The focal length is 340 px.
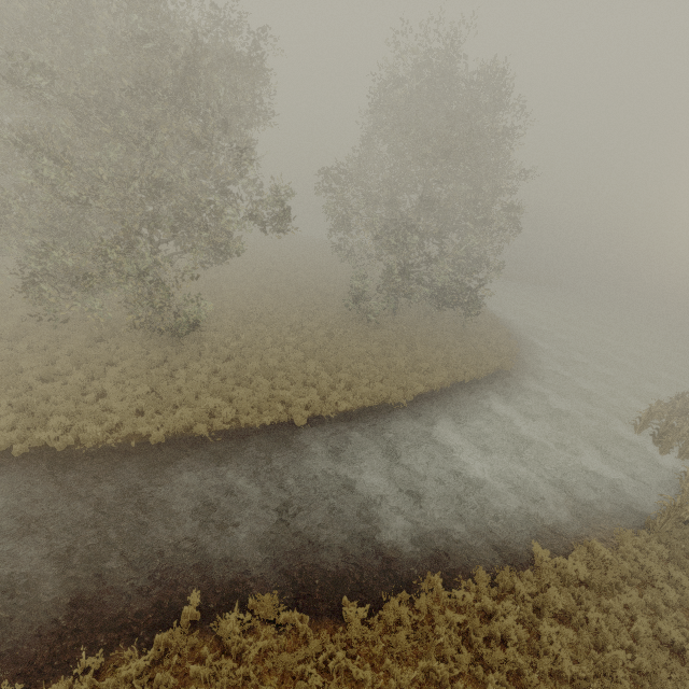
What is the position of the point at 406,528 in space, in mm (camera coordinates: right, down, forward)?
(1974, 5853, 10984)

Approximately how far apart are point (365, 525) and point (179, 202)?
48.5ft

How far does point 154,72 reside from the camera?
13328 millimetres

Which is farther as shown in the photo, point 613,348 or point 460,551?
point 613,348

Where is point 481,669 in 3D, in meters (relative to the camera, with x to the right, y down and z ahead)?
(3.05, 7.22, 7.66)

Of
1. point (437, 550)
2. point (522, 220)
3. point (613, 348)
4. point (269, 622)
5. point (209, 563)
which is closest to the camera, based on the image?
point (269, 622)

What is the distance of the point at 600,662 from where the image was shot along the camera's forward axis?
8.29 m

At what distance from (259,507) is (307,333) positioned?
1284 centimetres

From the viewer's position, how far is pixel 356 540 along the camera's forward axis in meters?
10.2

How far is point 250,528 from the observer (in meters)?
10.0

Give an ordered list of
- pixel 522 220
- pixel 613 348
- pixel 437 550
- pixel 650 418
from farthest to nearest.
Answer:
pixel 522 220
pixel 613 348
pixel 650 418
pixel 437 550

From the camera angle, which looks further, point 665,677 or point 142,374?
point 142,374

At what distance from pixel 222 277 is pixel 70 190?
15226mm

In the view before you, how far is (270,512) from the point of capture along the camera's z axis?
1057 cm

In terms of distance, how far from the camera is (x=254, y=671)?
7121 mm

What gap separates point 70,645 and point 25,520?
3794 millimetres

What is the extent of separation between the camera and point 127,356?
53.4ft

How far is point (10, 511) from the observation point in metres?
9.17

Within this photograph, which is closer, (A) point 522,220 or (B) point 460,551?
(B) point 460,551

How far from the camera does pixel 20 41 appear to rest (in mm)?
12320

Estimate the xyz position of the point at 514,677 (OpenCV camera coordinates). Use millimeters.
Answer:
(3861, 7586, 7844)

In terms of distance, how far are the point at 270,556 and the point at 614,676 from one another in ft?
28.1

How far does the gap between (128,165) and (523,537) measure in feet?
60.6
